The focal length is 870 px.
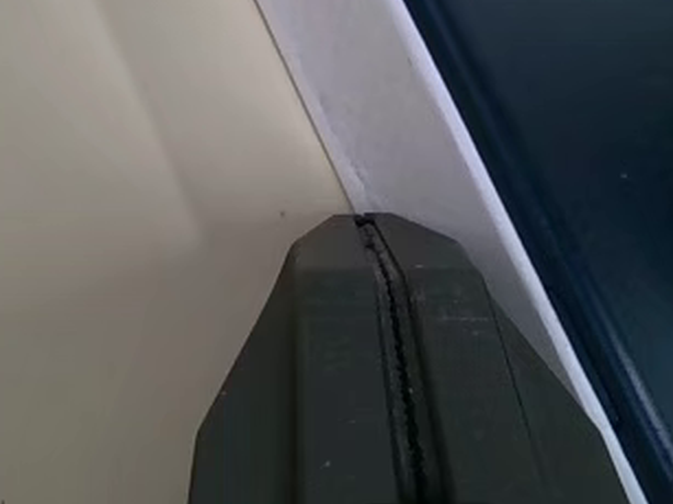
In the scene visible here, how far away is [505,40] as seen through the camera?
3.87 inches

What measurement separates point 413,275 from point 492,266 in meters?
0.01

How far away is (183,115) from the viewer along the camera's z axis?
3.92 inches

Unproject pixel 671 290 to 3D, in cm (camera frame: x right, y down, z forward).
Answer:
(3.8, 0.4, 10.2)

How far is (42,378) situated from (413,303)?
0.04 meters

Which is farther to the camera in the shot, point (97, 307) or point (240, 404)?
point (97, 307)

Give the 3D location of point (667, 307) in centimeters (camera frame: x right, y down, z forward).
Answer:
(3.7, 0.6, 10.1)

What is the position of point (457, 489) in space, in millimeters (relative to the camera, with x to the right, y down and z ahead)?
(8, 16, 61)

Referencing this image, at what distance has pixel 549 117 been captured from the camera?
99 mm

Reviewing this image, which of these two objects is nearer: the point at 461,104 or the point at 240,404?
the point at 240,404

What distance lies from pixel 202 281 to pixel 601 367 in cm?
4.4

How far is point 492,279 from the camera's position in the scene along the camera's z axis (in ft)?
0.30

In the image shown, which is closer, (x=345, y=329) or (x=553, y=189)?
(x=345, y=329)

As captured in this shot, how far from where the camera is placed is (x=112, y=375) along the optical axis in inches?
3.56

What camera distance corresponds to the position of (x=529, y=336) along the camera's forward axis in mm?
90

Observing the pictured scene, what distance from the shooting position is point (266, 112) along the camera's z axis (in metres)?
0.11

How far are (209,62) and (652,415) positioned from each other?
2.53 inches

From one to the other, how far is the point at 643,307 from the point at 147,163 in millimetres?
58

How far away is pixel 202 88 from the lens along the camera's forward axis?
102 millimetres

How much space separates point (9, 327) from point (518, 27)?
0.214ft

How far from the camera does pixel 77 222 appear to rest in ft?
0.30
